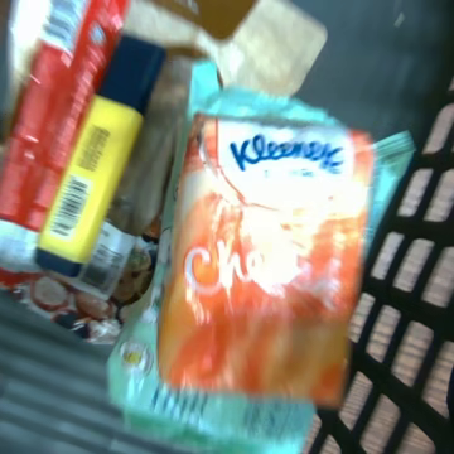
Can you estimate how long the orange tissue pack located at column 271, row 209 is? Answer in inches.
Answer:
I'd guess 2.9 in.
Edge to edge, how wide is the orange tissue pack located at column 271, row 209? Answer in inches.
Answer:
2.0 in
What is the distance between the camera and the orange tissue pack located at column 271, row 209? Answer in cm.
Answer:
Roughly 10.7 cm.
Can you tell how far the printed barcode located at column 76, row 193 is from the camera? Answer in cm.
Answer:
Its depth is about 18.9 cm.
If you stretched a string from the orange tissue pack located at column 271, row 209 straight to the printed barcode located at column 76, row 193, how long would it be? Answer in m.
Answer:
Close to 0.114 m.
